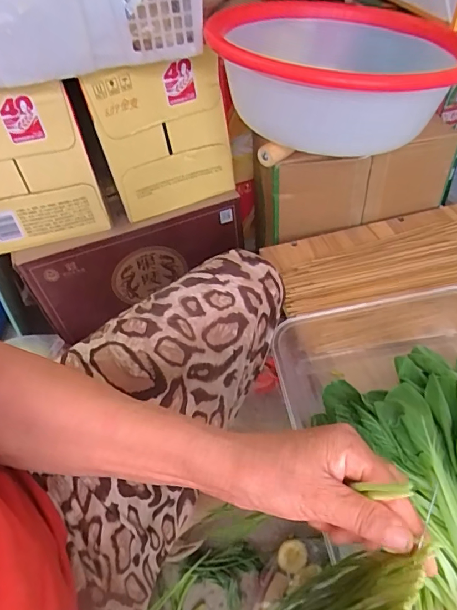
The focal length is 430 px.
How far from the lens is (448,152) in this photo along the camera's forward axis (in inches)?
26.07

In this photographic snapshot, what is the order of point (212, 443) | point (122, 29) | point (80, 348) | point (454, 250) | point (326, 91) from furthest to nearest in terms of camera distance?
point (454, 250)
point (122, 29)
point (326, 91)
point (80, 348)
point (212, 443)

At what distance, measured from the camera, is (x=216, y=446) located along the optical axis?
267 mm

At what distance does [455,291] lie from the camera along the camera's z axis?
519 mm

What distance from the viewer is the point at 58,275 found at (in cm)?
78.3

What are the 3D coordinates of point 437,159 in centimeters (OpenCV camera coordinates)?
(32.8, -22.8, 66.1)

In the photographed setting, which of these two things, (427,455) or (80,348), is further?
(80,348)

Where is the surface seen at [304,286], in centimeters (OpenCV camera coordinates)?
(10.9, -2.6, 61.3)

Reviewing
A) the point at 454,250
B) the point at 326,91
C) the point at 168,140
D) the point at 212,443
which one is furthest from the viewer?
the point at 168,140

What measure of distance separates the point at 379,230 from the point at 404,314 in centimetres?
18.1

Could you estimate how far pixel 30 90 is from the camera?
576 mm

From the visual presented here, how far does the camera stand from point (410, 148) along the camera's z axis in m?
0.635

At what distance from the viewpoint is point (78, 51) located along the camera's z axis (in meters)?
0.542

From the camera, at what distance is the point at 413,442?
1.294 ft

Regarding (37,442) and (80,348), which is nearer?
(37,442)

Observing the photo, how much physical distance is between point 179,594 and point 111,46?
757mm

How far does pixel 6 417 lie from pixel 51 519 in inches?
3.83

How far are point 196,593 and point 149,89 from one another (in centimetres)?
73.9

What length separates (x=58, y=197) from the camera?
2.306 ft

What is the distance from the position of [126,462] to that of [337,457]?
0.138m

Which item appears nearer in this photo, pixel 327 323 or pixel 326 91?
pixel 326 91

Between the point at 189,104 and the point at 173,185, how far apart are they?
137 mm

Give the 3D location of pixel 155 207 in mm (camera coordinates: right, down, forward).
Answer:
(-129, -173, 771)
